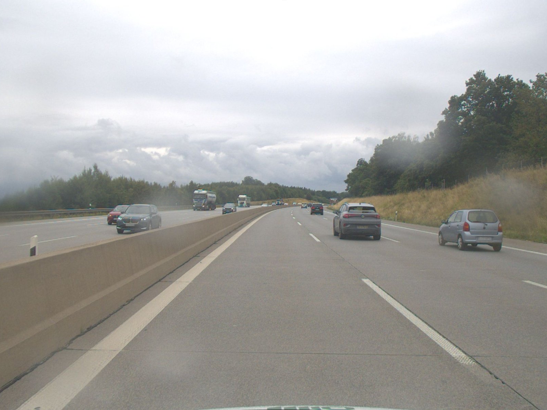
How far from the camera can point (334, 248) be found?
19291 mm

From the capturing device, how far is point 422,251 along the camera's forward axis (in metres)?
18.6

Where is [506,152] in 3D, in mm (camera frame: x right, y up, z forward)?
(29537, 6335, 69526)

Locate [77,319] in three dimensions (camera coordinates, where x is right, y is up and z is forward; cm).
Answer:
(-218, -122, 619)

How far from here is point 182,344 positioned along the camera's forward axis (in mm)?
6000

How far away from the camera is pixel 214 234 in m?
21.2

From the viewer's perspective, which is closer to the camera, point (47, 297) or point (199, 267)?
point (47, 297)

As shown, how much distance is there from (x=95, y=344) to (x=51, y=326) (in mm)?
595

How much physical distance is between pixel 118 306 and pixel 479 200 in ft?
156

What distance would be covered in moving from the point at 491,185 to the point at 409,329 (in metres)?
48.6

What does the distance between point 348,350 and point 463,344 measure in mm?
1411

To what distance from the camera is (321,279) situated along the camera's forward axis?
11340 mm

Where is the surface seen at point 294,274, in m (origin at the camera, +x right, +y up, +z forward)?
(0.45, -1.45, 12.00)

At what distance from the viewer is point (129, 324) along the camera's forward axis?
6931 millimetres

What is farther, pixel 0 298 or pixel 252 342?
pixel 252 342

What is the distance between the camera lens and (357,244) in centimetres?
2164

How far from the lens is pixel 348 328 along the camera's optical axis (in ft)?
22.5

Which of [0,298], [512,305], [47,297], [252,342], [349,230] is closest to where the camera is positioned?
[0,298]

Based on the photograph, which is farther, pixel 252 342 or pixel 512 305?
pixel 512 305

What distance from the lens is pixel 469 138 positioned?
3013 inches

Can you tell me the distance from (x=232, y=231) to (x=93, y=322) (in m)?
22.4

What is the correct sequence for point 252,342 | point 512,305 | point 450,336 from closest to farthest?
1. point 252,342
2. point 450,336
3. point 512,305

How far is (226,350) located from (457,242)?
54.6 feet
